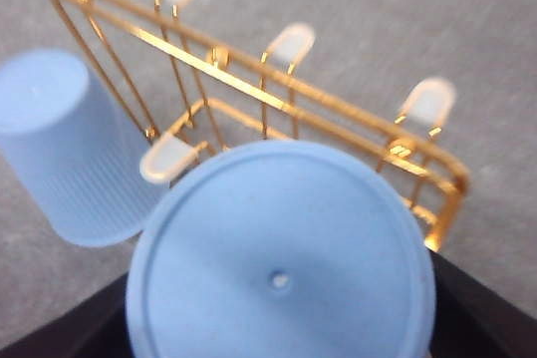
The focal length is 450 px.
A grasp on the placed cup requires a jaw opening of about 7 centimeters.
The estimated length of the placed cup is 13 centimeters.
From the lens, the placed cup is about 22 centimeters away.
